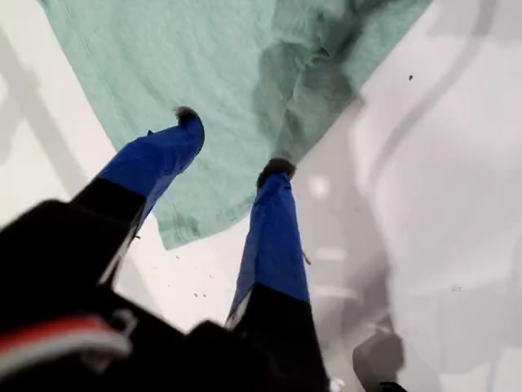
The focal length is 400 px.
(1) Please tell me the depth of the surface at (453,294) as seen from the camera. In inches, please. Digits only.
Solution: 10.9
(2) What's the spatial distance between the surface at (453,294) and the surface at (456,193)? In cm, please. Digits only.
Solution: 7.3
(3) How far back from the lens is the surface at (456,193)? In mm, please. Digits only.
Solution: 253
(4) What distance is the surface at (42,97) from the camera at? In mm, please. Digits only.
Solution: 340
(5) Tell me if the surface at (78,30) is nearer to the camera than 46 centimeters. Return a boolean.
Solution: True
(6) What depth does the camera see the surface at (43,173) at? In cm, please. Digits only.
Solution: 37.0
